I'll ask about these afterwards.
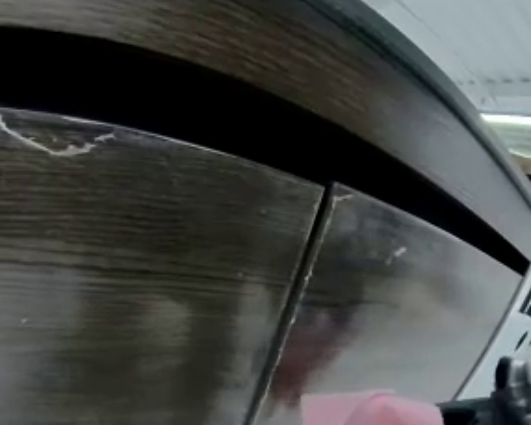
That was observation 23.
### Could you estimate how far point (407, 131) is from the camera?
~16.0 centimetres

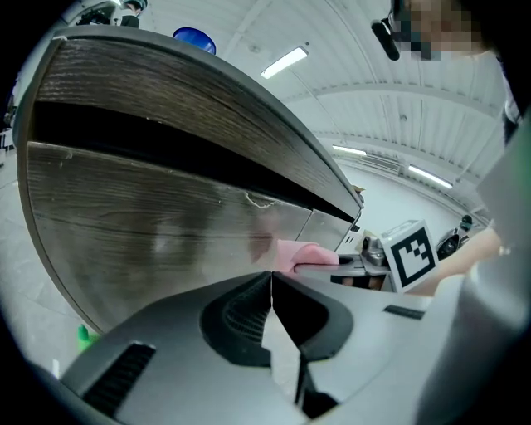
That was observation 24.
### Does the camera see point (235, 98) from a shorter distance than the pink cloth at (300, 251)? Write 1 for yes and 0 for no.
1

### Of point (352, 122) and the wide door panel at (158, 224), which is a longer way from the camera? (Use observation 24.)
point (352, 122)

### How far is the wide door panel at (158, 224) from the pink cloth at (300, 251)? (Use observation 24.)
~17.8 centimetres

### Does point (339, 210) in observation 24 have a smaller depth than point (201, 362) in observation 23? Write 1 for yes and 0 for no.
0

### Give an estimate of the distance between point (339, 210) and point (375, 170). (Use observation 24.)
~467.6 centimetres

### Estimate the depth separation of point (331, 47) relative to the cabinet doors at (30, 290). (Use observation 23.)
~3.6 centimetres

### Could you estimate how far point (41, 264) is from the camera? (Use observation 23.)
~9.7 centimetres

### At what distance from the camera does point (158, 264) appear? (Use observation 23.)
~11.9 centimetres

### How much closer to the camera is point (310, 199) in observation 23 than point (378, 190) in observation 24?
325.5 centimetres

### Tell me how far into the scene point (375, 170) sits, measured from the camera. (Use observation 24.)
~328.0 centimetres

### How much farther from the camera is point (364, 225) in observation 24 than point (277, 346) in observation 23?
351.2 centimetres

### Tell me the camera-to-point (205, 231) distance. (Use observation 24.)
~12.2 centimetres

